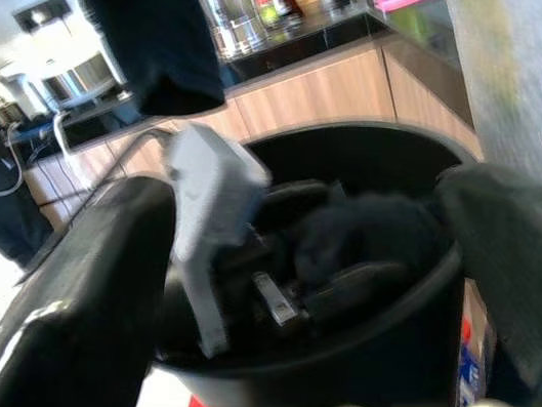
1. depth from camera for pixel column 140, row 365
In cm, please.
7.5 cm
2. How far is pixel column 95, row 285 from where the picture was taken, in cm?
6.2 cm
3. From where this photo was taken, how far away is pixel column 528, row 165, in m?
0.199 m
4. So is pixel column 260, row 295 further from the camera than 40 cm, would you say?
no
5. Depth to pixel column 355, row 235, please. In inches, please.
11.5 in
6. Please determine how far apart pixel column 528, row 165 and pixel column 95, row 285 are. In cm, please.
20.7 cm
